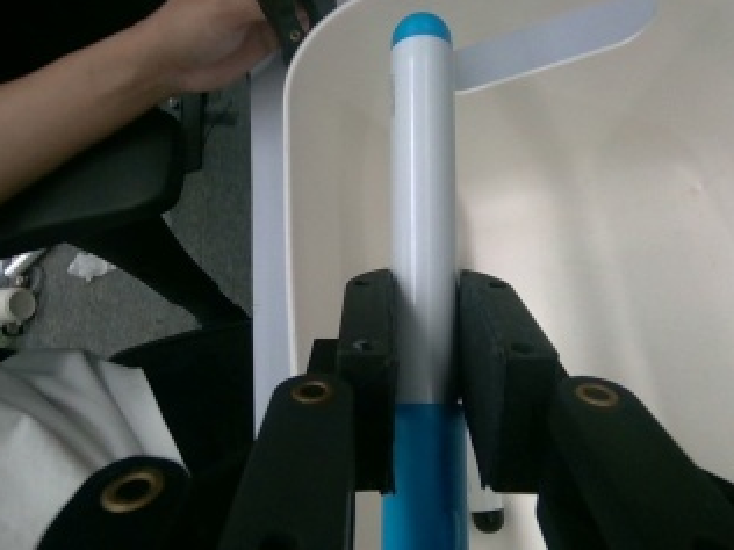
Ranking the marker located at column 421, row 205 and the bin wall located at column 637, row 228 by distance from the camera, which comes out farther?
the bin wall

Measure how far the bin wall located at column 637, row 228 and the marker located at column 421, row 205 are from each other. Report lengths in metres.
0.197 m

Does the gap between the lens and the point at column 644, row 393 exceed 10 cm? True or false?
true

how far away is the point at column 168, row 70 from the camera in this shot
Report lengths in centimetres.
33.0 cm

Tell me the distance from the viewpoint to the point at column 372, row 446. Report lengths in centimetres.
7.4 cm

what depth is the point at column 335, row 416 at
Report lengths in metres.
0.064 m

